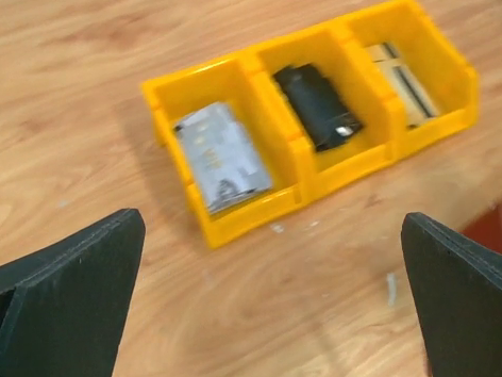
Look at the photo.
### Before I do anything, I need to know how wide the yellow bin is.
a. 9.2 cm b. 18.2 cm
b.

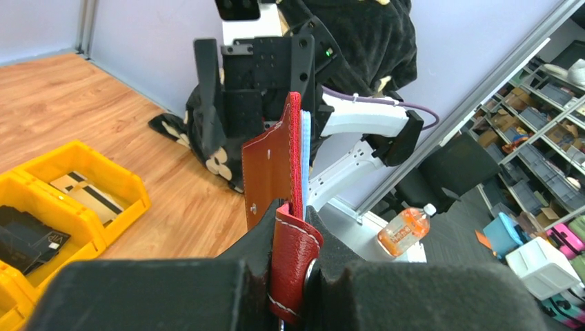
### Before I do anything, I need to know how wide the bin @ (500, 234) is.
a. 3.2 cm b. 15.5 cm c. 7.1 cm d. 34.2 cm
d.

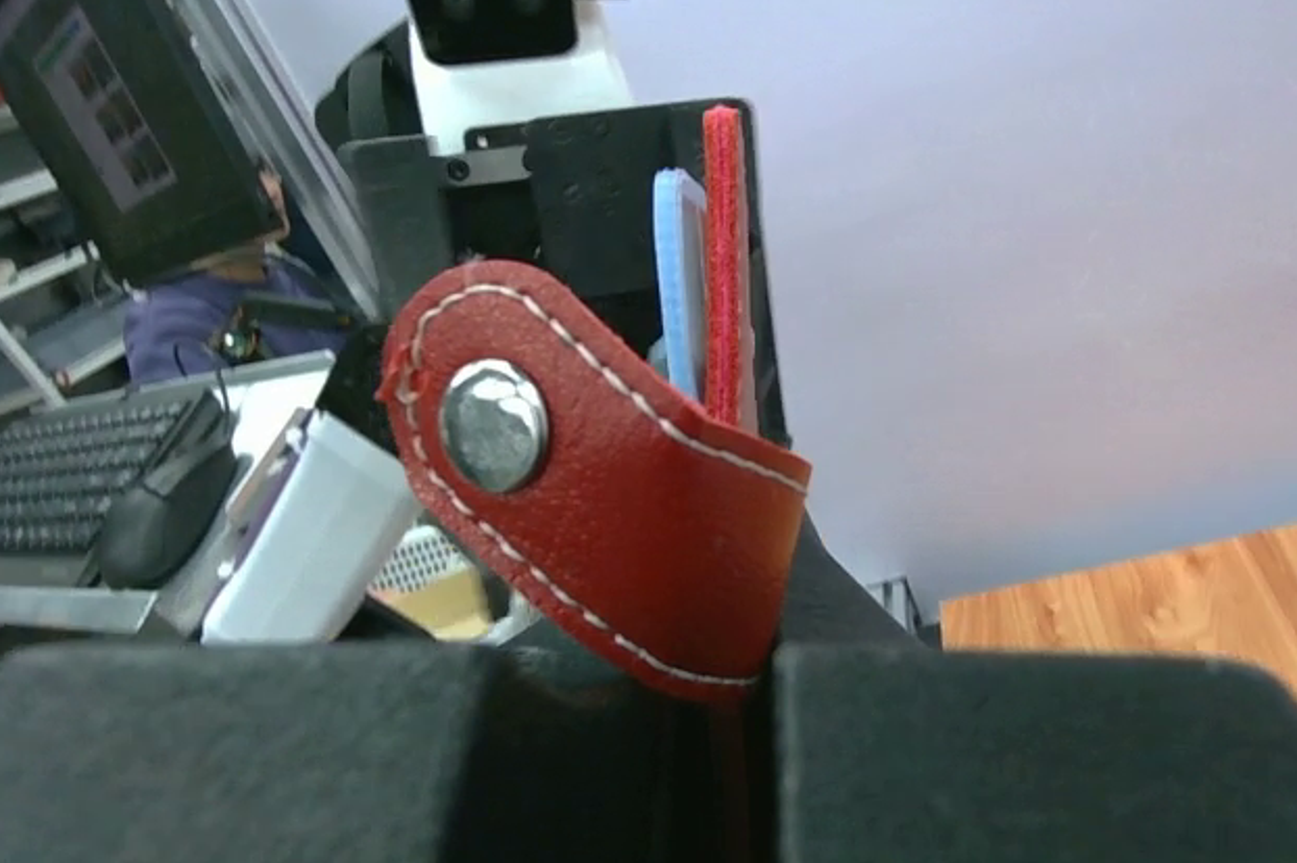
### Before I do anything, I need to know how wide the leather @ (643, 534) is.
2.1 cm.

